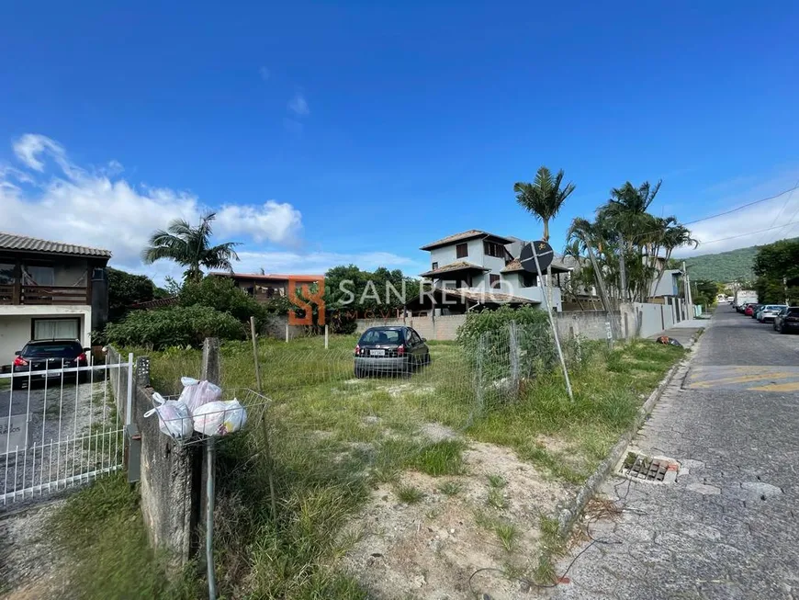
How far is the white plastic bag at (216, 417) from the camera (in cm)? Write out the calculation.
Endpoints: (193, 422), (246, 414)
Real size ≈ 30.1 cm
Size in pixels = sqrt((246 - 193)^2 + (422 - 414)^2) = 54 px
Focal length ≈ 350 px
Depth = focal length * real size / size in pixels = 350 * 30.1 / 54 = 195.1 cm
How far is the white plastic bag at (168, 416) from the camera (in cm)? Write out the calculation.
Endpoints: (145, 412), (192, 432)
Real size ≈ 28.2 cm
Size in pixels = sqrt((192 - 145)^2 + (432 - 412)^2) = 51 px
Depth = focal length * real size / size in pixels = 350 * 28.2 / 51 = 193.5 cm
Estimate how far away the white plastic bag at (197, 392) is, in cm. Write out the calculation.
Endpoints: (180, 395), (221, 395)
Real size ≈ 25.6 cm
Size in pixels = 221 - 180 = 41 px
Depth = focal length * real size / size in pixels = 350 * 25.6 / 41 = 218.5 cm
